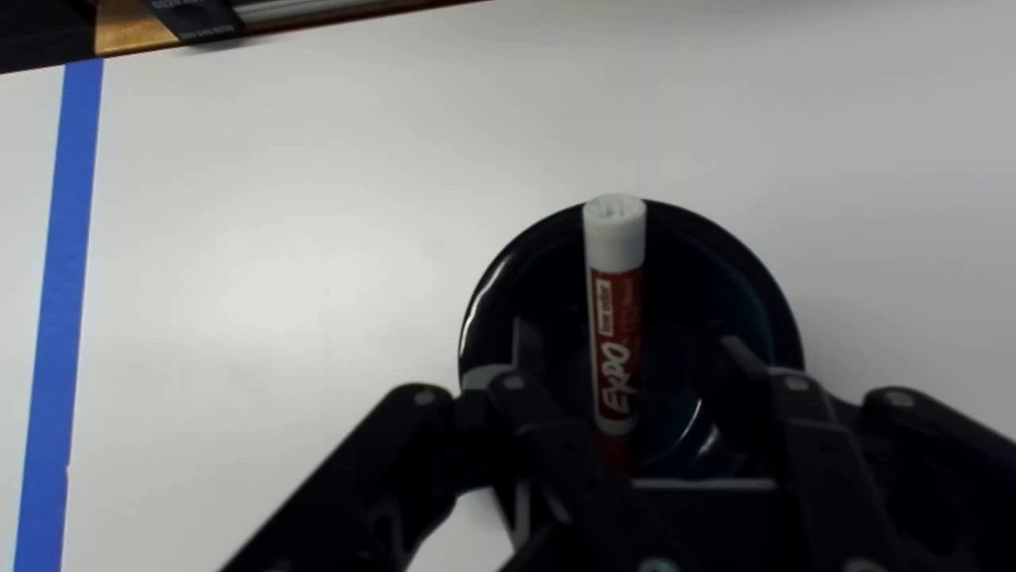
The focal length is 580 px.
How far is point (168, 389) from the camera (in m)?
0.283
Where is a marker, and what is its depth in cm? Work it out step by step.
Location: (615, 318)
Edges: (589, 330), (641, 330)
Span in pixels = 641 - 589 = 52 px
True span ≈ 1.7 cm
Distance from the camera = focal length × true span / span in pixels = 580 × 1.7 / 52 = 19.0 cm
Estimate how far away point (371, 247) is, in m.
0.288
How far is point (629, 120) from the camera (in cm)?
28.7
